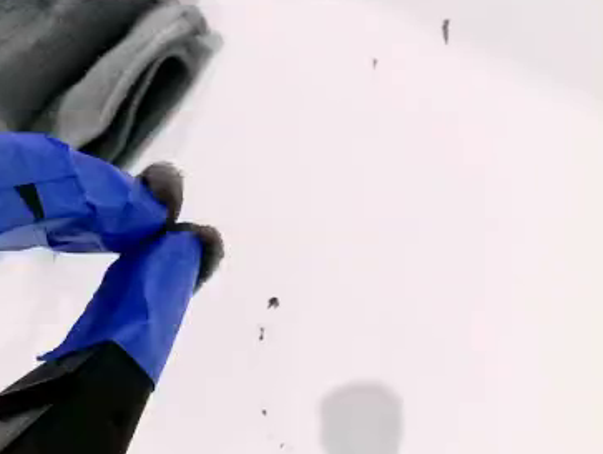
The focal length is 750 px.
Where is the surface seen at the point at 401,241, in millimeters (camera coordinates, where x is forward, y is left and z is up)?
(178, -23, -3)

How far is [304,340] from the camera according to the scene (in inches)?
7.29

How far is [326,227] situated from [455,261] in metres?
0.040

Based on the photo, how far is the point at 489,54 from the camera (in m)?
0.183

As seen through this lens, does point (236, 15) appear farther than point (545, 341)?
Yes

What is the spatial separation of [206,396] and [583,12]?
0.430 feet

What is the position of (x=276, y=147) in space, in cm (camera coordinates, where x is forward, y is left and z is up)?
(22.2, 0.7, 2.4)

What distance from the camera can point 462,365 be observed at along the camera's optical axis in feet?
0.513

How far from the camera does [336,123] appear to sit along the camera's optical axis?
0.209 metres

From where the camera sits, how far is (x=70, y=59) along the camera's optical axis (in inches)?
11.38

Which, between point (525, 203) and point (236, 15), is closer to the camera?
point (525, 203)

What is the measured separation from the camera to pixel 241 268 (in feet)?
0.693

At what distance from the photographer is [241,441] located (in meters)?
0.186

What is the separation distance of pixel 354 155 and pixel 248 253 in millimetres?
41

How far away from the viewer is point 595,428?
13.7 cm

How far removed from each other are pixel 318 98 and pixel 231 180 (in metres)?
0.037

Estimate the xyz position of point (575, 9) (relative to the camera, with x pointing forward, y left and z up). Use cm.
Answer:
(17.2, -6.2, 5.0)

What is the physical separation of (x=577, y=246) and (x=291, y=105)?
0.335 ft

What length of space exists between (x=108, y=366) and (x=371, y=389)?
0.082 m

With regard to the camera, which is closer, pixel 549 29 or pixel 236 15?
pixel 549 29

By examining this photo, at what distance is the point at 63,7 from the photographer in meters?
0.281
